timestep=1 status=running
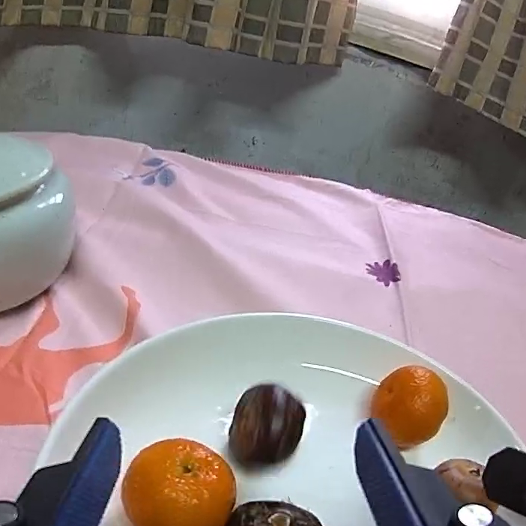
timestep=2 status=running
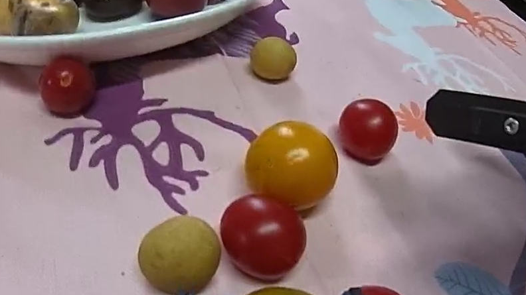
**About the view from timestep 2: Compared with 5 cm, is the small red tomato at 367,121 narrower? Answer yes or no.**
Yes.

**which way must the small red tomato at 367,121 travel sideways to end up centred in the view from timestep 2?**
Left.

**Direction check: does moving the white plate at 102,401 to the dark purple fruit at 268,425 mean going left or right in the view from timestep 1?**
Right.

